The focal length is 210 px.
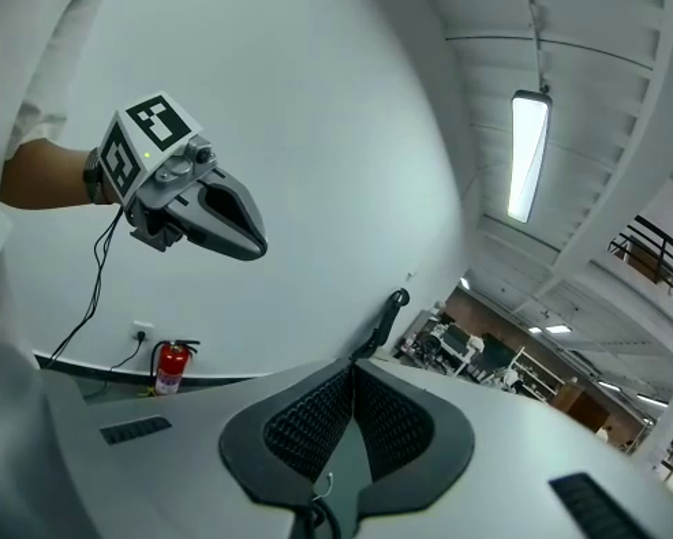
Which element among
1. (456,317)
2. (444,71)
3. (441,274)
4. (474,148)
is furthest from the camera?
(456,317)

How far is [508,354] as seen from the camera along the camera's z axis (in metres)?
4.80

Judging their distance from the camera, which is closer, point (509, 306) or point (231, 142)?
point (231, 142)

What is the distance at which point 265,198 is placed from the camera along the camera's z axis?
76.3 centimetres

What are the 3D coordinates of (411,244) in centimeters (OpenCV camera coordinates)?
(60.4, -19.5, 158.2)

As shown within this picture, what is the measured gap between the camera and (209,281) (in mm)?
809

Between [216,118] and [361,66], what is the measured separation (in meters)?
0.61

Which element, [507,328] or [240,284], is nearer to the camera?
[240,284]

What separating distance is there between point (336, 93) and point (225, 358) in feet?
4.70

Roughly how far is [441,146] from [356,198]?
0.78 m

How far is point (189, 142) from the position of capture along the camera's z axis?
16.0 cm

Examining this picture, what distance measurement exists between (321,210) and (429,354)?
2661 mm

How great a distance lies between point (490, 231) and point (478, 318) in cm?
444.1

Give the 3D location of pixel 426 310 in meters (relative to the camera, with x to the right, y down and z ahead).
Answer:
(1.250, 0.587, 2.704)

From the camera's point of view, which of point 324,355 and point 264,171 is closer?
point 264,171

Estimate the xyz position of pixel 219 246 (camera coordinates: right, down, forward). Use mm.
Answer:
(-115, -21, 188)

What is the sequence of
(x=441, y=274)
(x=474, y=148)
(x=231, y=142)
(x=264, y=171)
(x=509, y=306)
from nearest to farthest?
(x=231, y=142)
(x=264, y=171)
(x=474, y=148)
(x=441, y=274)
(x=509, y=306)

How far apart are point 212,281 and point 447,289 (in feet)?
10.20

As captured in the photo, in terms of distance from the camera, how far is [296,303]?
1.19 meters

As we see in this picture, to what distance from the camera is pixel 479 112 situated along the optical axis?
1.07 metres

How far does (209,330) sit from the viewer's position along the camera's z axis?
934mm

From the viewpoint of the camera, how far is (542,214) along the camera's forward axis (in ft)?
4.79

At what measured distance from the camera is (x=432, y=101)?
903 mm
